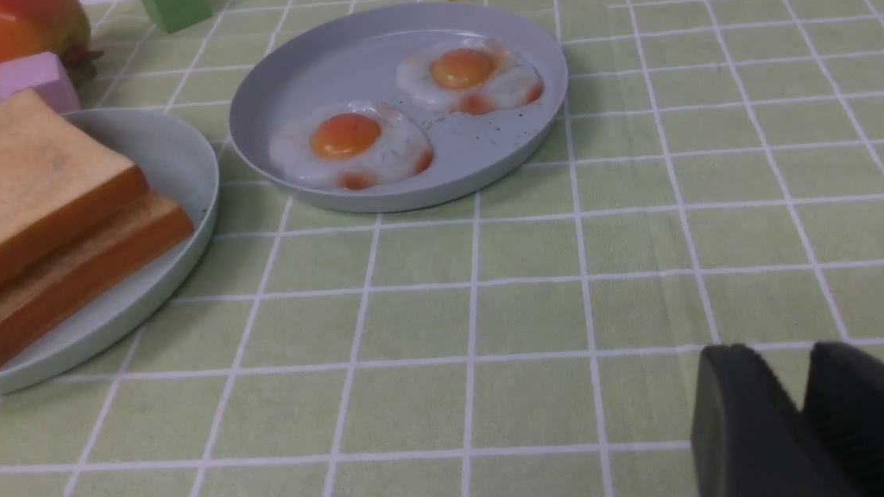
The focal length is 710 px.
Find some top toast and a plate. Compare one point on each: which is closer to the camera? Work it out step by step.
Top toast: pixel (53, 182), depth ≈ 31.9 cm
Plate: pixel (334, 65), depth ≈ 44.7 cm
Compare the depths: 31.9 < 44.7
Closer to the camera: top toast
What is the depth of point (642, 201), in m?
0.34
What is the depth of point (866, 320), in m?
0.28
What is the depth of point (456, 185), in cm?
33.7
